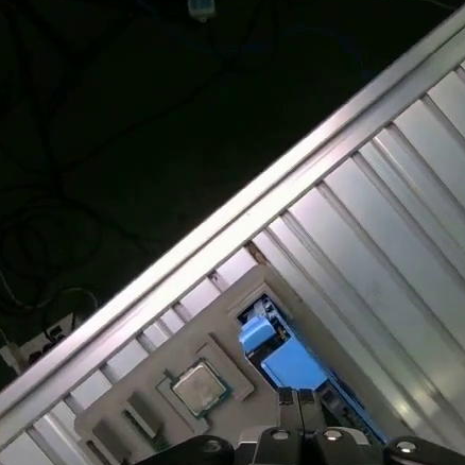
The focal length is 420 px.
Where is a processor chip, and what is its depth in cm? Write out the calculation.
Location: (199, 388)
Edges: (186, 372), (214, 406)
Span in pixels = sqrt((214 - 186)^2 + (406 - 372)^2) = 44 px
True span ≈ 3.5 cm
Depth = focal length * true span / span in pixels = 420 * 3.5 / 44 = 33.4 cm
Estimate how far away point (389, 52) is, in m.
1.21
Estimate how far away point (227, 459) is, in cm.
10.5
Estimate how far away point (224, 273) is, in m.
0.35
